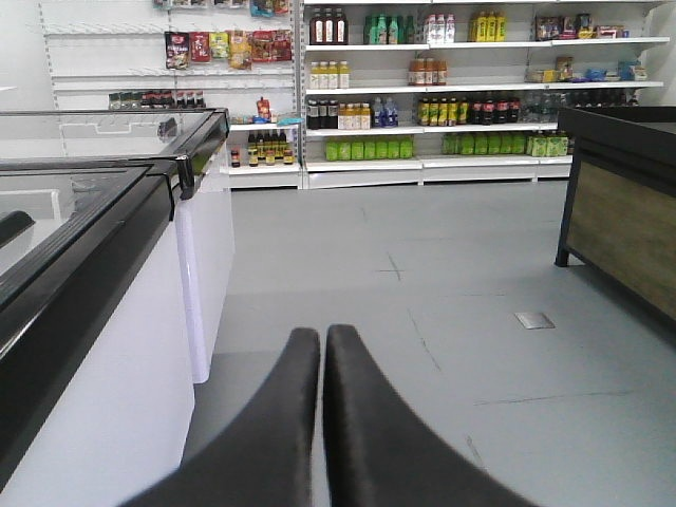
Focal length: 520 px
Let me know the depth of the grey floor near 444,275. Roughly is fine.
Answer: 8 ft
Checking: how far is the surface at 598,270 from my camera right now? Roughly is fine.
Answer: 7 ft
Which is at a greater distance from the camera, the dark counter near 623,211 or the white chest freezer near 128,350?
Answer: the dark counter
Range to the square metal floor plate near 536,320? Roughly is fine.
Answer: 7 ft
